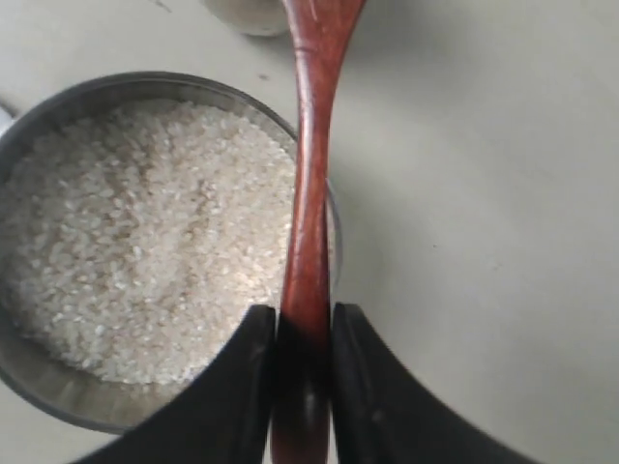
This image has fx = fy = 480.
foreground pick, point (77,159) vs point (468,415):
point (77,159)
range to point (415,94):
26.2 cm
direct distance point (230,37)–point (287,409):
19.2 cm
farther target (point (287,409), point (230,37)):
point (230,37)
point (45,95) distance to camera:
22.3 cm
direct distance point (77,159)–point (415,94):
17.2 cm
viewer distance to point (537,434):
30.3 cm
